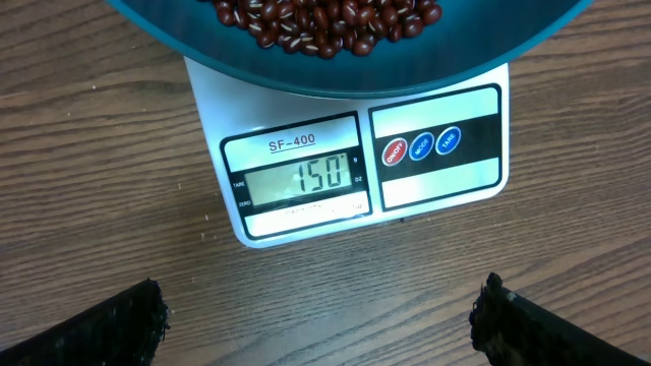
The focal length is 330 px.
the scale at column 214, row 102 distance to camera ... 15.6 centimeters.
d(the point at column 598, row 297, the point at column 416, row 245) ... 13.7 centimeters.
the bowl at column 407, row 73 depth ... 9.8 centimeters.
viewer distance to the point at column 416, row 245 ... 20.3 centimeters.
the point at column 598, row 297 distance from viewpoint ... 22.2 centimeters.
